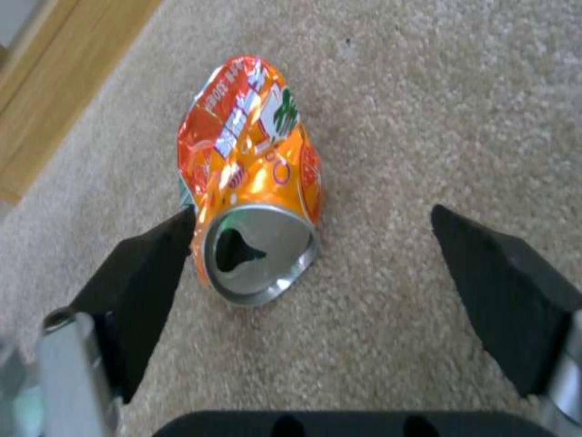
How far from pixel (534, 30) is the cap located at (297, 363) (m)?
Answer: not in this picture
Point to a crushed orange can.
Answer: (252, 182)
